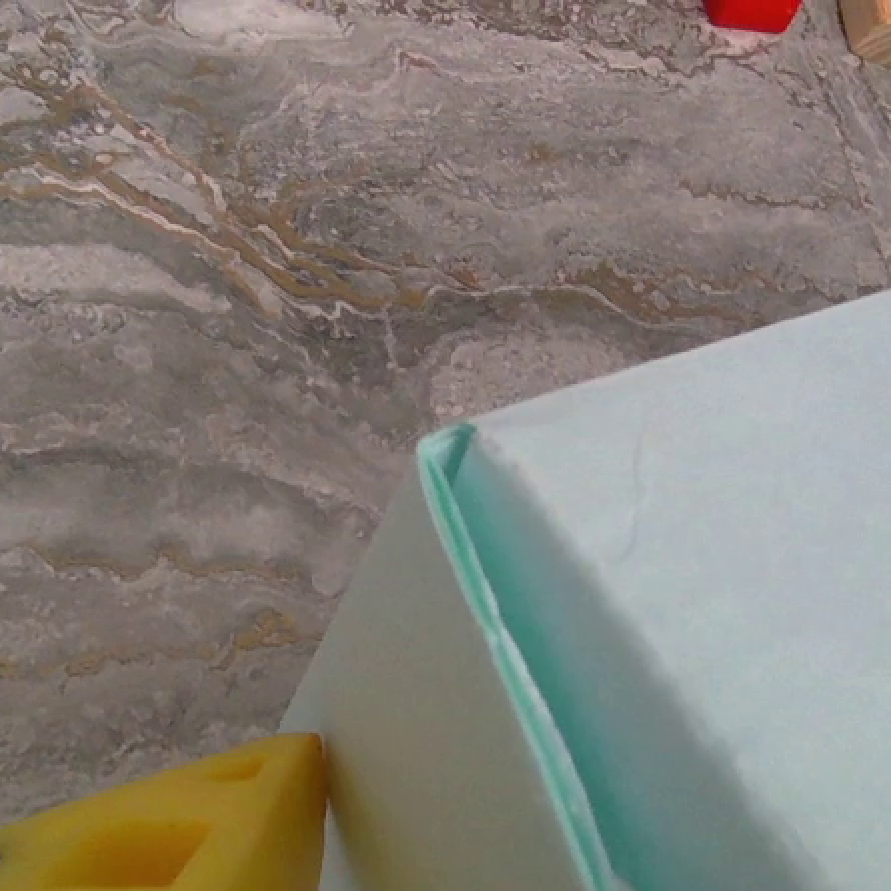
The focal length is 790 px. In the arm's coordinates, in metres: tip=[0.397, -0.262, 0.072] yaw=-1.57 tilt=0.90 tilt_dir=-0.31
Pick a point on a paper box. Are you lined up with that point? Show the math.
Paper box: at (771, 603)
Spot straight below the gripper: (471, 777)
Error right in the image ≈ 0.010 m
Error up in the image ≈ 0.012 m
Image right, in the arm's axes = (cos(yaw), sin(yaw)) = (cos(-1.57), sin(-1.57)) = (0.001, -1.000)
Image up, in the arm's axes = (-sin(yaw), cos(yaw)) = (1.000, 0.001)
Move = error right × image right + error up × image up = 0.010 × (0.001, -1.000) + 0.012 × (1.000, 0.001) = (0.012, -0.010) m
New position = tip + move = (0.397, -0.262) + (0.012, -0.010) = (0.409, -0.272) m
Distance to move = √(0.012² + (-0.010)²) = 0.016 m
Lined up (within 0.02 m)? 0.016 < 0.02, so yes
